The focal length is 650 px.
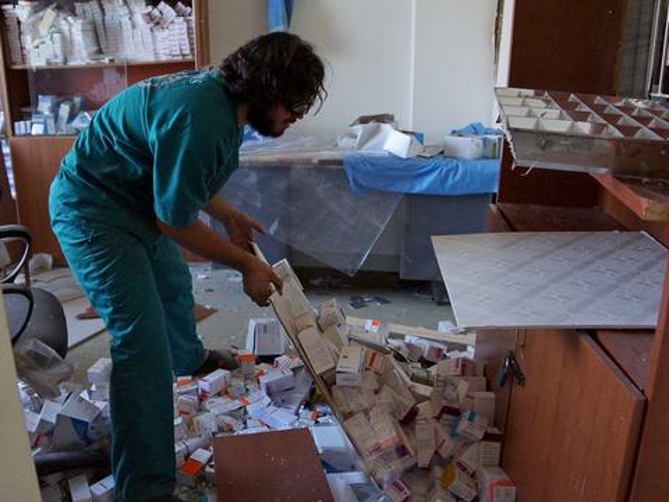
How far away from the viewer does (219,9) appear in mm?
3953

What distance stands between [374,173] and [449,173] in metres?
0.37

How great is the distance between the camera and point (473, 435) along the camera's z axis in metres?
1.82

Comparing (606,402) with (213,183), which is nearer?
(606,402)

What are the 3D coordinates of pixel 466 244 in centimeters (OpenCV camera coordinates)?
(34, -2, 167)

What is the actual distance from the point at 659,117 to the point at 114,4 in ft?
10.7

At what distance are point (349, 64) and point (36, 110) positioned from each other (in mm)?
1936

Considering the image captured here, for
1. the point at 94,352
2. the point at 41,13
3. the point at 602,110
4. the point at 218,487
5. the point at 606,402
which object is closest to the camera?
the point at 606,402

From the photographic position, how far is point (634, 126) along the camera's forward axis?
4.21 ft

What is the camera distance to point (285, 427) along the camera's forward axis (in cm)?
216

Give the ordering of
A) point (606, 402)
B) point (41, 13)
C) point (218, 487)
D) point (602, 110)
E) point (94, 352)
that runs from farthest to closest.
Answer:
point (41, 13), point (94, 352), point (218, 487), point (602, 110), point (606, 402)

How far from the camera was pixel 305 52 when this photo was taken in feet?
5.17

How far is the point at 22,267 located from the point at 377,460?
1.21m

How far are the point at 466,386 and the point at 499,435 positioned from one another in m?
0.26

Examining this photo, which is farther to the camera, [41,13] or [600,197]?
[41,13]

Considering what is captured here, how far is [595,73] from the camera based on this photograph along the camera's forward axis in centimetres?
193

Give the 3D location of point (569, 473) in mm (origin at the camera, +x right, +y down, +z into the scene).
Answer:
(450, 426, 1254)

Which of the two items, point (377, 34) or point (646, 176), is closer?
point (646, 176)

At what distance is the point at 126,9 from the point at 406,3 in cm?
163

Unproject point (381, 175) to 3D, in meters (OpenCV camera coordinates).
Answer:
(0.23, -0.38, 3.23)

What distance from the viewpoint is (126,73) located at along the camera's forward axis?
398 centimetres

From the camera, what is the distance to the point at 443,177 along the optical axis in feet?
10.4

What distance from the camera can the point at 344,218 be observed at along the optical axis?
3.33 metres
